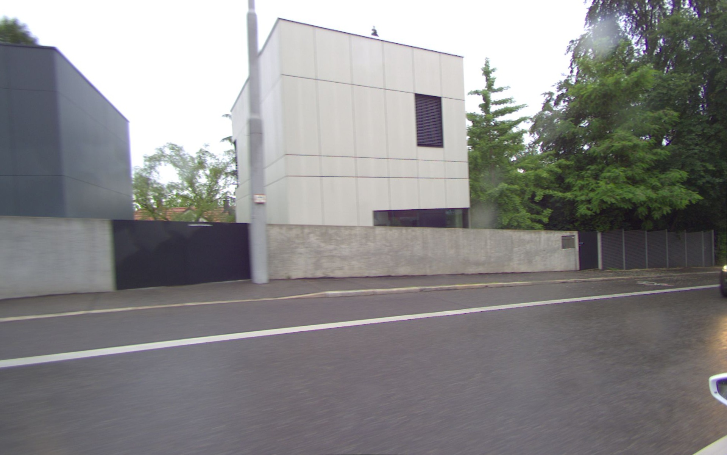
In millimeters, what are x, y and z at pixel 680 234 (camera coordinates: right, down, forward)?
(15868, 199, 18831)

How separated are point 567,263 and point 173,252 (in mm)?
13590

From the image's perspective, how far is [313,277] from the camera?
9534 millimetres

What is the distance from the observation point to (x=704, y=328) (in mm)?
6026

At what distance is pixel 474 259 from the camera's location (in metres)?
12.3

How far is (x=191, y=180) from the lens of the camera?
2596 centimetres

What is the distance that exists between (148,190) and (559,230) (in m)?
22.7

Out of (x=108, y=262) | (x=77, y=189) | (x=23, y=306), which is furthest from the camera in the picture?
(x=77, y=189)

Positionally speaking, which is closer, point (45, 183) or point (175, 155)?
point (45, 183)

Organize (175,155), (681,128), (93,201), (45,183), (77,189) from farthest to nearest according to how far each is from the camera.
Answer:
(175,155) > (681,128) > (93,201) > (77,189) > (45,183)

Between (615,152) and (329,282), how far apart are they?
1387cm

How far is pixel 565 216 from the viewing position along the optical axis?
16.6 m

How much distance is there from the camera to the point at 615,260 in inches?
635

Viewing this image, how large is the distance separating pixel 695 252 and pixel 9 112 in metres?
28.5

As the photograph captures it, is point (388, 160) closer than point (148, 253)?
No

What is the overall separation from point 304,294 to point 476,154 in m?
10.5

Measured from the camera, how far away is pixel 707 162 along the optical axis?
15.1 metres

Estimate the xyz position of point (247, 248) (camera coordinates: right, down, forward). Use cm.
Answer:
(-281, 41, 880)

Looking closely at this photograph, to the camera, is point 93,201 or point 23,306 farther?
point 93,201

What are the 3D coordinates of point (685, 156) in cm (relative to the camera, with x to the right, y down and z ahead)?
(1317, -292, 1536)

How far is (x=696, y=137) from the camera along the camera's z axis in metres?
16.9

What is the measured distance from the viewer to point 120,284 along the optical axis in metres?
7.52

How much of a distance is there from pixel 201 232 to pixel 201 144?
2112cm
